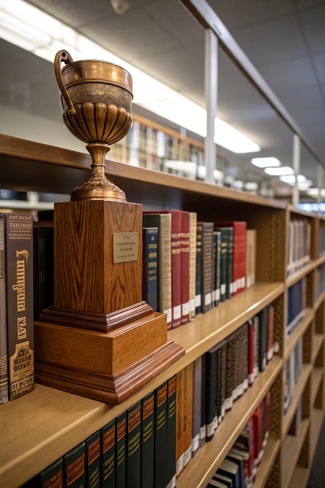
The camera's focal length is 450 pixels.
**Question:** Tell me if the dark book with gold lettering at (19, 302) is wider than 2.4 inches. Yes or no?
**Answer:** No.

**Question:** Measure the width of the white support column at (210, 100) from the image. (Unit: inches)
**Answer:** 1.0 inches.

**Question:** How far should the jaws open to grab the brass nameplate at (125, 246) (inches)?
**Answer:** 1.7 inches.

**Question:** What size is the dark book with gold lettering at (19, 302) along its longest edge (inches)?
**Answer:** 9.2 inches.

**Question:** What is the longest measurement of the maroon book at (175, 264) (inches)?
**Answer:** 9.0 inches.

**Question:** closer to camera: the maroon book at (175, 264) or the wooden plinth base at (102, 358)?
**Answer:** The wooden plinth base.

